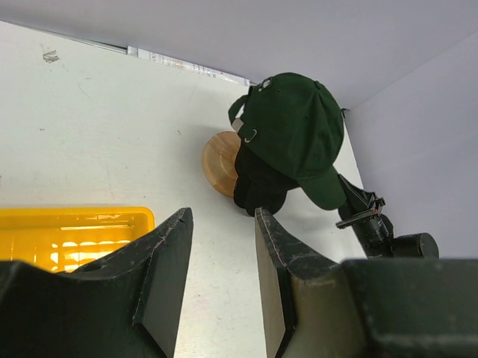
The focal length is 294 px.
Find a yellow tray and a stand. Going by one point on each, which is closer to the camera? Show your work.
Yellow tray: at (75, 224), depth ≈ 44.9 cm
Stand: at (216, 160), depth ≈ 61.6 cm
Comparison: 44.9 < 61.6
Closer to the camera: yellow tray
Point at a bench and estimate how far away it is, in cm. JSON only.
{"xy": [112, 127], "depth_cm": 54.9}
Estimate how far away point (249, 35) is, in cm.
65.7
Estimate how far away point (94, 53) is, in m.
0.58
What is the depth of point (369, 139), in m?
0.95
